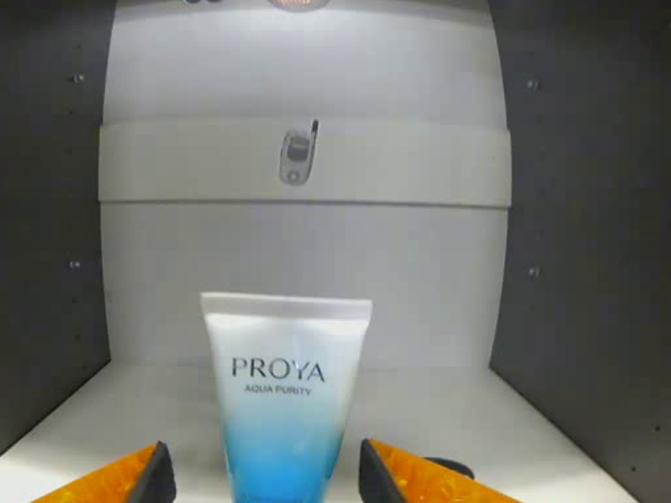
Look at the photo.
1. Which is closer to where the photo was taken from, pixel (292, 332) or the horizontal rail at (419, 162)? Reply in plain English.
It's pixel (292, 332).
2. Which is closer to where the photo was taken from, the tube at (284, 422) or the mobile phone at (296, 154)? Reply in plain English.
It's the tube.
3. Which is closer to where the photo was taken from, pixel (260, 269) or pixel (594, 355)? Reply in plain English.
It's pixel (594, 355).
4. Which is closer to where the photo was taken from, pixel (611, 242) or the back wall at (301, 264)? Reply in plain English.
It's pixel (611, 242).
5. Which is closer to where the photo was taken from, pixel (588, 310) or pixel (355, 209)? Reply in plain English.
It's pixel (588, 310).
6. Depth estimate for pixel (356, 184), please. Use millimeters. Reply in plain English.
It's about 318 millimetres away.
7. Distance from pixel (611, 242) to the horizontal rail at (419, 162) (millimeters)? Reply in plain English.
Somewhere around 163 millimetres.
